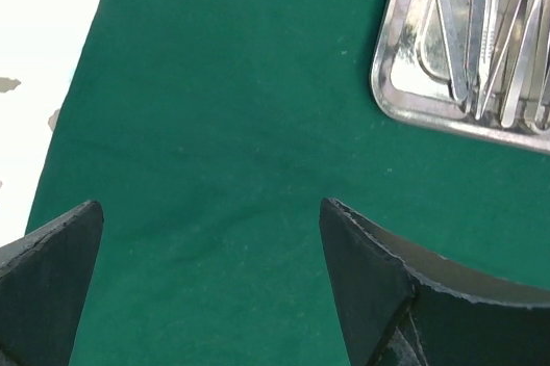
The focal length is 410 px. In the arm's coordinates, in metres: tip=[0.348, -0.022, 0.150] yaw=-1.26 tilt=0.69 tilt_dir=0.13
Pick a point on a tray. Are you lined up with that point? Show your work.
Tray: at (467, 64)
Going straight down, the gripper lands at: (190, 141)
Gap right in the image ≈ 0.208 m
Gap up in the image ≈ 0.055 m
Image right, in the arm's axes = (cos(yaw), sin(yaw)) = (cos(-1.26), sin(-1.26)) = (0.306, -0.952)
Image up, in the arm's axes = (-sin(yaw), cos(yaw)) = (0.952, 0.306)
Move = gap right * image right + gap up * image up = 0.208 * (0.306, -0.952) + 0.055 * (0.952, 0.306) = (0.116, -0.181) m
Target = tip + move = (0.348, -0.022) + (0.116, -0.181) = (0.464, -0.203) m
Length of the move = sqrt(0.116^2 + (-0.181)^2) = 0.215 m
Lined up (within 0.02 m)? 0.215 >= 0.02, so no
